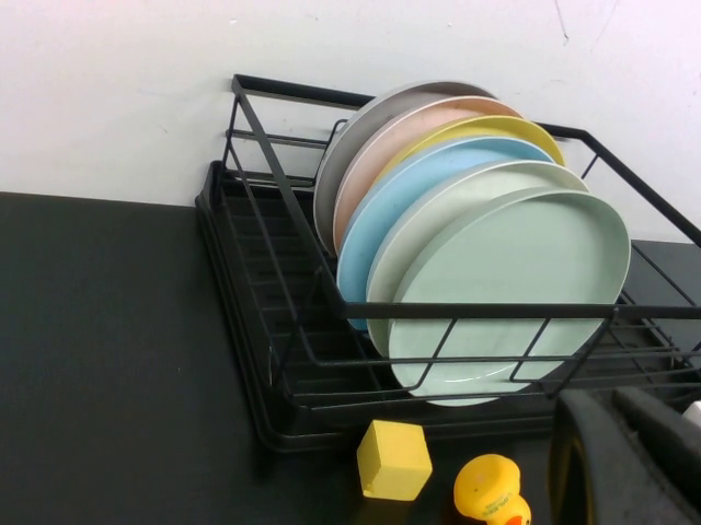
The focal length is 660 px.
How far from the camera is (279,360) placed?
0.45 meters

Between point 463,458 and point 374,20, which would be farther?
point 374,20

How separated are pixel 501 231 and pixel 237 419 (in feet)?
0.72

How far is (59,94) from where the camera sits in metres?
0.55

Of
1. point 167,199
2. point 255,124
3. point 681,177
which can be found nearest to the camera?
point 255,124

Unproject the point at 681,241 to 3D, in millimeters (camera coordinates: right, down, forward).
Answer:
(490, -53, 983)

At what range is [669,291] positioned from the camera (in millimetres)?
799

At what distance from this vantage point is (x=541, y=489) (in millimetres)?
482

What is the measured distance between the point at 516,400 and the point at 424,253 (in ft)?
0.57

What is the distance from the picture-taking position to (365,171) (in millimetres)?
483

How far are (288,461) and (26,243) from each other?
0.882 ft

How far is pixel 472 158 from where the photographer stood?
0.45 metres

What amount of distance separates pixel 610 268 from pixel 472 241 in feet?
0.39

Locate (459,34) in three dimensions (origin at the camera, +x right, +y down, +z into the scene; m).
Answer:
(0.108, -0.234, 0.644)

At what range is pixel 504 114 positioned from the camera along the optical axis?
512mm

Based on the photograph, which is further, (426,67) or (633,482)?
(426,67)

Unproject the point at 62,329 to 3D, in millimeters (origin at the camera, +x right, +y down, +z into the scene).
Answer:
(-194, 36, 458)

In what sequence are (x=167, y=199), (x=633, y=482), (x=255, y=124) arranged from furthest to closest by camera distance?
(x=167, y=199) > (x=255, y=124) > (x=633, y=482)

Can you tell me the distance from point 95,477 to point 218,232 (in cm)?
25.4

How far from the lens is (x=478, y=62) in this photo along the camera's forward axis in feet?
2.21

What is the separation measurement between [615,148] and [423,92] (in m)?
0.42

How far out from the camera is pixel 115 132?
583 millimetres

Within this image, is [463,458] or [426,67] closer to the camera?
[463,458]
